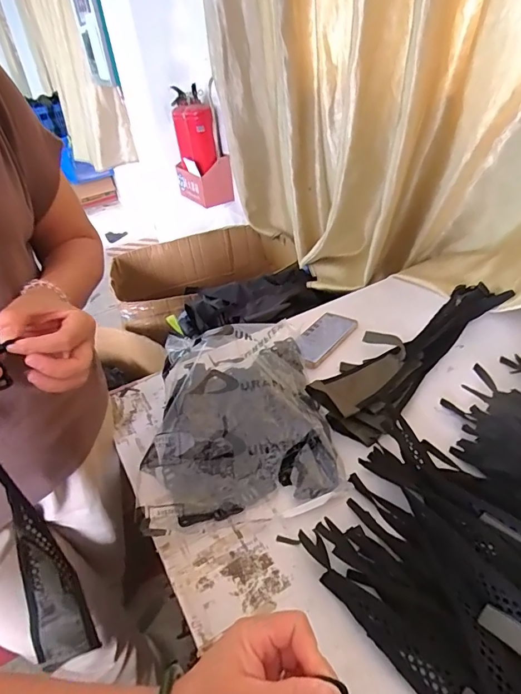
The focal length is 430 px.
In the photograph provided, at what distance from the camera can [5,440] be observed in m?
0.47

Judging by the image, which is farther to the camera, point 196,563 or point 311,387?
point 311,387

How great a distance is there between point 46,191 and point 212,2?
1.16 meters

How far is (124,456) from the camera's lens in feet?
2.09

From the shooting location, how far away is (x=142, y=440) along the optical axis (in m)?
0.66

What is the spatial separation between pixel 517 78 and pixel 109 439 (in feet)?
3.06

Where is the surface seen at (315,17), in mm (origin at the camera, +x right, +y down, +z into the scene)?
(140, -841, 1090)

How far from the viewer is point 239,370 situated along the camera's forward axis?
71.6 centimetres

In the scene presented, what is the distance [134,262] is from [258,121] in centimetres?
69.1

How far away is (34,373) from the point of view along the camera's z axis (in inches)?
14.78

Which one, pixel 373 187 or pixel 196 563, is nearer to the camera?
pixel 196 563

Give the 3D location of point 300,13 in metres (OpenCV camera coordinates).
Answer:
(0.105, -0.870, 1.114)

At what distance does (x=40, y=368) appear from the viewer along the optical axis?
369mm

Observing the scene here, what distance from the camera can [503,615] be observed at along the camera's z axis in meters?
0.39

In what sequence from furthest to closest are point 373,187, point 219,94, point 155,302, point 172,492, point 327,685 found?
point 219,94, point 155,302, point 373,187, point 172,492, point 327,685

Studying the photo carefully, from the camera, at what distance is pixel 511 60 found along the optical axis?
75.2 centimetres

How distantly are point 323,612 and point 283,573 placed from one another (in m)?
0.06

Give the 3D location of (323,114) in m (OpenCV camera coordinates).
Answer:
(0.179, -0.665, 1.221)

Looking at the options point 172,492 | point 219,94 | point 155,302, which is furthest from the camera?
point 219,94

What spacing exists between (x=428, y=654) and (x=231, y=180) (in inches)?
72.38

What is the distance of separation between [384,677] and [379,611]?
0.174 feet

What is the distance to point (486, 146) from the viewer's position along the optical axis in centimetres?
85.0

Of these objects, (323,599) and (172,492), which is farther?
(172,492)
